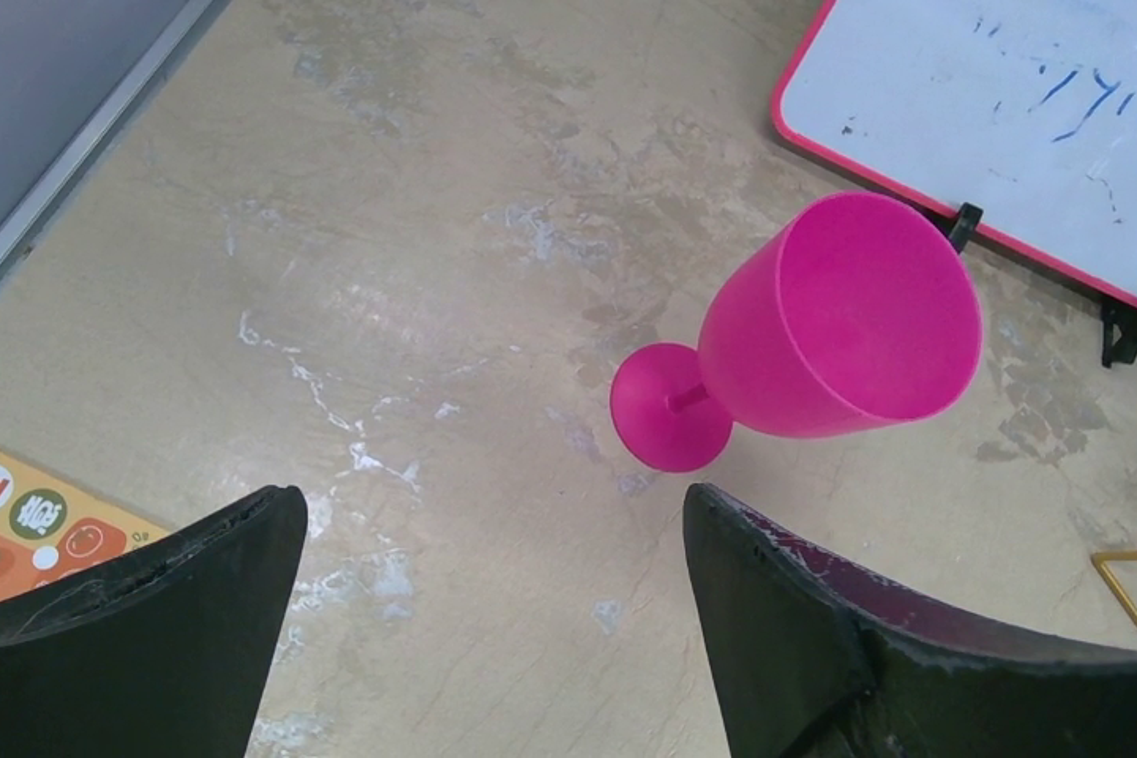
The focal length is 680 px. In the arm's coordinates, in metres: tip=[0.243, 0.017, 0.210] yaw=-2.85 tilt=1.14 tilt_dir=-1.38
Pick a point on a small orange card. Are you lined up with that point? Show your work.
Small orange card: pixel (2, 529)
Where the gripper would land if it went straight down: (420, 550)
Gap right in the picture ~ -0.180 m
Gap up in the picture ~ 0.005 m
Picture right, in the arm's axes = (cos(yaw), sin(yaw)) = (cos(-2.85), sin(-2.85)) = (-0.958, -0.287)
Picture up, in the arm's axes = (-sin(yaw), cos(yaw)) = (0.287, -0.958)
Move = gap right * picture right + gap up * picture up = -0.180 * (-0.958, -0.287) + 0.005 * (0.287, -0.958) = (0.174, 0.047) m
Goal = tip + move = (0.243, 0.017) + (0.174, 0.047) = (0.417, 0.064) m
Distance to move = sqrt(0.174**2 + 0.047**2) = 0.180 m
Lined up (within 0.02 m)? 0.180 >= 0.02, so no
